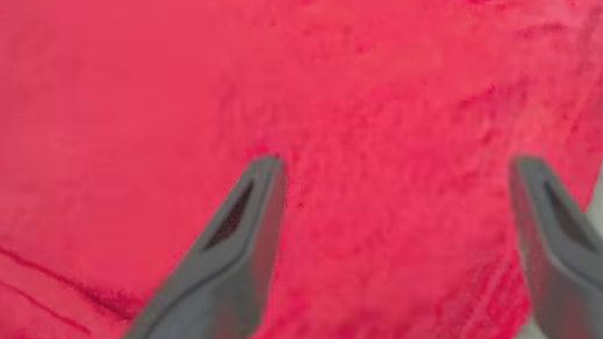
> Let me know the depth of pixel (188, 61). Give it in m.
0.234 m
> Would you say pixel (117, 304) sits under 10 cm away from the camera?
No
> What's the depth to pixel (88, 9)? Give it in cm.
25.5 cm
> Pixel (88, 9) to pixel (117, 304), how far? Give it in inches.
5.0 in
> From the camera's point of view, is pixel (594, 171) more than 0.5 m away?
No
